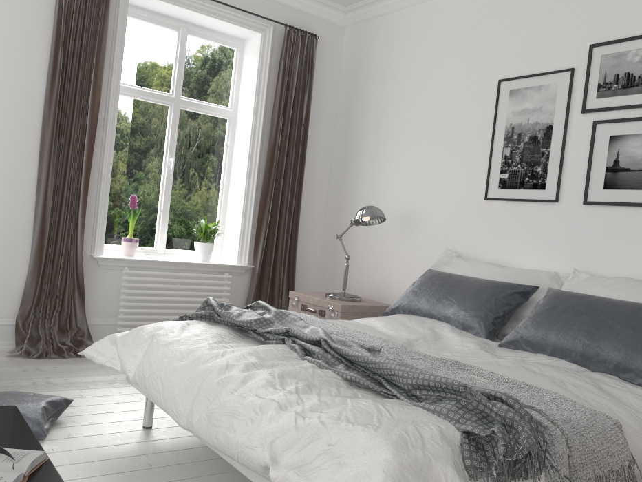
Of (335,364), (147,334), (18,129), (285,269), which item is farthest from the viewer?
(285,269)

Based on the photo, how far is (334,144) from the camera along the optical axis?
554 centimetres

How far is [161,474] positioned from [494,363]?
4.69 ft

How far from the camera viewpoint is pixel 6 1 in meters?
3.93

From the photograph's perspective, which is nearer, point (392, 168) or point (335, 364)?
point (335, 364)

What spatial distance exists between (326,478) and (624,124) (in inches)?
110

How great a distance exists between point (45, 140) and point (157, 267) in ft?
3.94

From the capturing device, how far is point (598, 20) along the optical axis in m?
3.58

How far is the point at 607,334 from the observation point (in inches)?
107

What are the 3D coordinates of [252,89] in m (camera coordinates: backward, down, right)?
(-5.14, -1.28, -0.58)

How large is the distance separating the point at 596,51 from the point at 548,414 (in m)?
2.55

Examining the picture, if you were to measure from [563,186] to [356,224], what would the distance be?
1431mm

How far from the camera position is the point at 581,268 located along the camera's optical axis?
3.54 m

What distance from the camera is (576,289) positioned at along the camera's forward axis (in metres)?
3.25

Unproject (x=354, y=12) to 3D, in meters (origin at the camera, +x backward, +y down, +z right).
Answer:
(-5.41, -2.01, 0.30)

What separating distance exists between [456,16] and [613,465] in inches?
139

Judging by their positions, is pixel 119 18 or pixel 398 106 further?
pixel 398 106

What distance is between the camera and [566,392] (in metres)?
2.25

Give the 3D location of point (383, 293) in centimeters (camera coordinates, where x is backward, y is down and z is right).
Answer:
(-487, 42, 50)

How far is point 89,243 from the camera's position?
436cm

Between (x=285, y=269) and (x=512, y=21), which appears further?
(x=285, y=269)

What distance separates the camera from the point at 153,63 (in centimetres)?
490

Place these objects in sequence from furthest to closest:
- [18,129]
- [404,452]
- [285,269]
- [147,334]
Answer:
[285,269] → [18,129] → [147,334] → [404,452]
